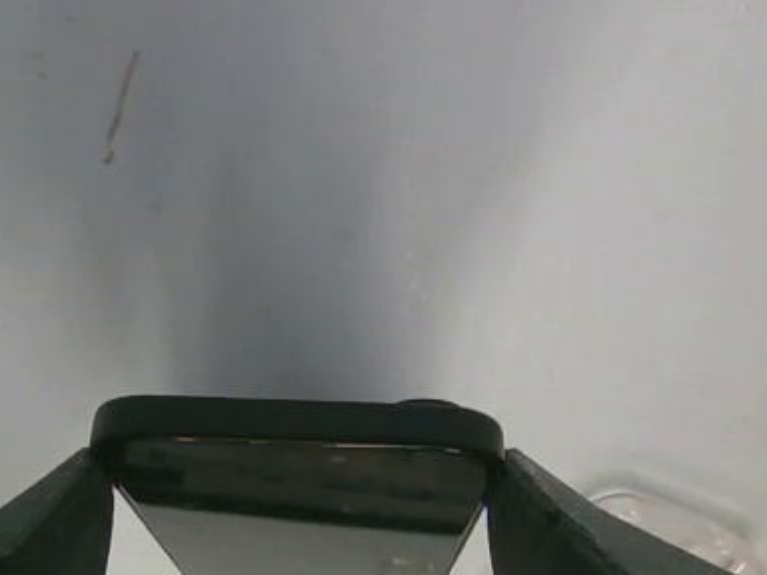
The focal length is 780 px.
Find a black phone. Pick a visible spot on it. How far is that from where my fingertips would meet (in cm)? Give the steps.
Where the fingertips would meet: at (302, 466), depth: about 14.9 cm
Black phone: at (286, 506), depth: about 14.8 cm
Forward = object depth - fingertip depth = 14.8 - 14.9 = -0.1 cm
Right of the fingertips: about -0.3 cm
Down from the fingertips: about 0.8 cm
Distance = sqrt(forward^2 + right^2 + down^2) = sqrt((-0.1)^2 + (-0.3)^2 + 0.8^2) = 0.9 cm
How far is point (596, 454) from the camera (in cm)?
23.6
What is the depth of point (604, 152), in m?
0.182
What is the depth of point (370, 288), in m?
0.197
